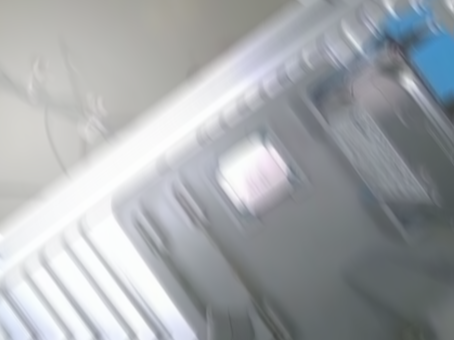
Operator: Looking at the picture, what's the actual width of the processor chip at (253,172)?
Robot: It measures about 5.0 cm.
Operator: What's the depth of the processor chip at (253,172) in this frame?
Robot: Maybe 31.6 cm.
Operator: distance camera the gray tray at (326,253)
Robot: Maybe 32.4 cm.
